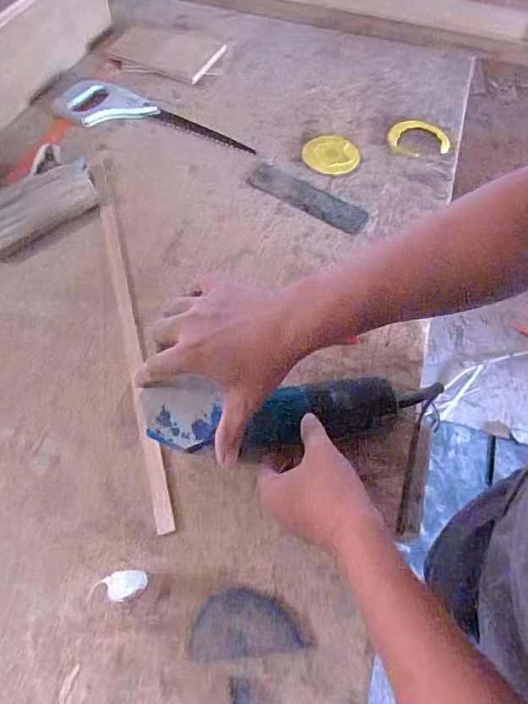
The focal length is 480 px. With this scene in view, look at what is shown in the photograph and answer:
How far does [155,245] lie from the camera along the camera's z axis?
672mm

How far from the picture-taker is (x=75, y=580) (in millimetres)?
487

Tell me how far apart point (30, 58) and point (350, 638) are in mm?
969

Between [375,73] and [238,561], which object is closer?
[238,561]

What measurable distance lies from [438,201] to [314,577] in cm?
56.7

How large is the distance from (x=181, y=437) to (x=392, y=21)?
3.110 feet

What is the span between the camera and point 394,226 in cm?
71.5

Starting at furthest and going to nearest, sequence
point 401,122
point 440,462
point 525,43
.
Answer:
1. point 440,462
2. point 525,43
3. point 401,122

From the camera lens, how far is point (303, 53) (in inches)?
35.88

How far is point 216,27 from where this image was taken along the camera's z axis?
0.949 metres

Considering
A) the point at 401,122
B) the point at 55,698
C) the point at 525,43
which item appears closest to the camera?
the point at 55,698

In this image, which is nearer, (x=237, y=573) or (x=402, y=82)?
(x=237, y=573)

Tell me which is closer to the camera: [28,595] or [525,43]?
[28,595]

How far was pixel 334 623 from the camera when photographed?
47.9cm

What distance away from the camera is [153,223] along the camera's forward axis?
2.263 feet

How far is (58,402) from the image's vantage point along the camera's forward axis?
0.573m

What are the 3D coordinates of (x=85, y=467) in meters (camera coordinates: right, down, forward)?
(-0.196, 0.125, 0.540)

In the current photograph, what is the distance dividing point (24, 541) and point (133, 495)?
0.368 ft

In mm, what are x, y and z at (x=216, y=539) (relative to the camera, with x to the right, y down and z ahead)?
(-49, 189, 512)

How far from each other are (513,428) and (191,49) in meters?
1.296

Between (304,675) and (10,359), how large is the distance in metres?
0.471

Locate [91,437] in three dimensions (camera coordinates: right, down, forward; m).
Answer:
(-0.196, 0.095, 0.555)

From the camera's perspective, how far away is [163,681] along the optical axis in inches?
17.97
